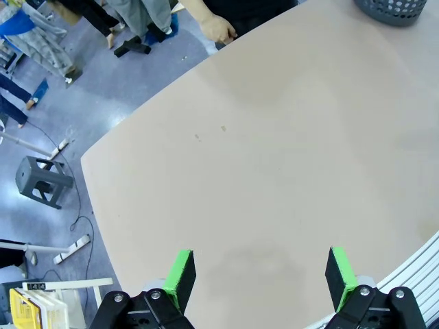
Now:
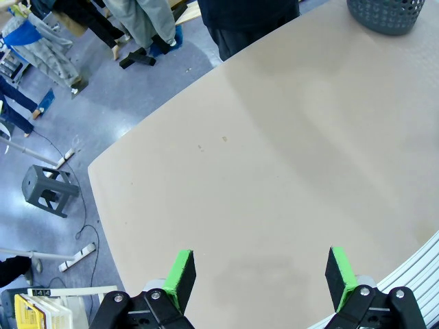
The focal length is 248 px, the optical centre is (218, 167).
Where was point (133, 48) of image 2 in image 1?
[128, 36]
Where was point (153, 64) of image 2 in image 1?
[148, 52]
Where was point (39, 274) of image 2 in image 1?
[34, 267]
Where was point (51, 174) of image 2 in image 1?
[45, 165]
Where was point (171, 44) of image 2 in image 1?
[166, 32]
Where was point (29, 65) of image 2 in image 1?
[23, 55]
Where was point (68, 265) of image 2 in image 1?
[62, 257]
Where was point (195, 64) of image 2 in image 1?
[191, 52]
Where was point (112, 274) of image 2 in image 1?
[107, 266]
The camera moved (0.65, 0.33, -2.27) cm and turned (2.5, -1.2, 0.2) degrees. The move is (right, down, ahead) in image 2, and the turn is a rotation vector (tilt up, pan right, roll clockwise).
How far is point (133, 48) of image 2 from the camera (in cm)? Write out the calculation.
Same point in image 1: (128, 36)
Lens distortion: too large to triangulate
Depth by eye ≈ 215.3 cm
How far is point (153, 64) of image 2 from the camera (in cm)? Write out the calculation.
Same point in image 1: (148, 52)
Lens distortion: too large to triangulate
Depth by eye ≈ 196.4 cm
